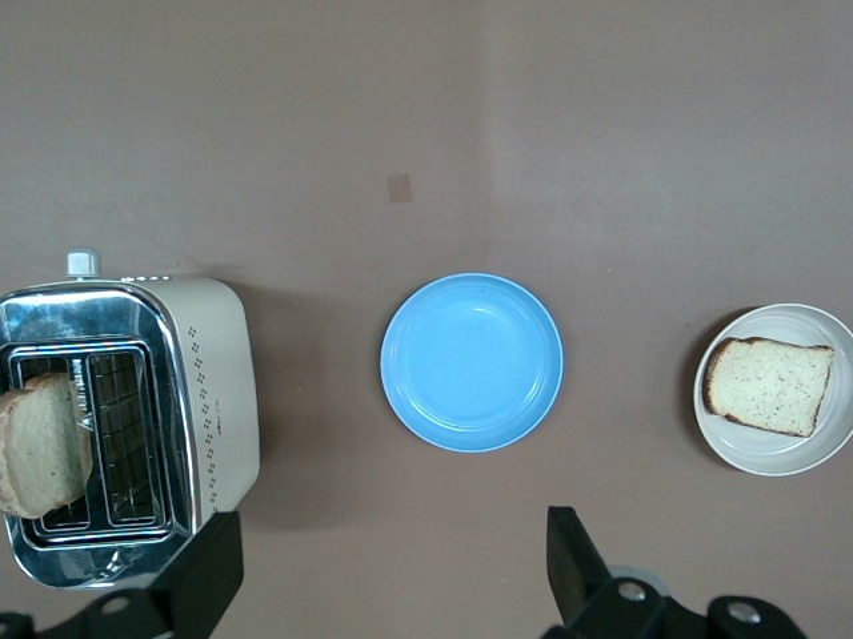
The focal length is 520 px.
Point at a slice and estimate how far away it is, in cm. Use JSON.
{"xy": [765, 385], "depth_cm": 57.6}
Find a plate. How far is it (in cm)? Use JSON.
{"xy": [472, 349], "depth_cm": 57.8}
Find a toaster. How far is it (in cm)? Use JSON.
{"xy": [152, 349], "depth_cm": 39.4}
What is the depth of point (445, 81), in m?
0.549
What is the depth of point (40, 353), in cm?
39.0
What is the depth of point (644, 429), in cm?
59.8
